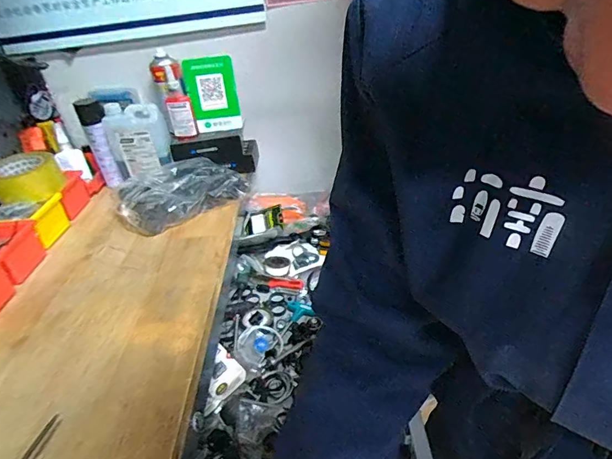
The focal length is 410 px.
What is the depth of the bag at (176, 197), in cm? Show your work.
Endpoints: (122, 219), (236, 171)
True size ≈ 26.4 cm
Size in the image = sqrt((236 - 122)^2 + (219 - 171)^2) = 124 px
Depth = focal length * true size / size in the image = 410 * 26.4 / 124 = 87.3 cm
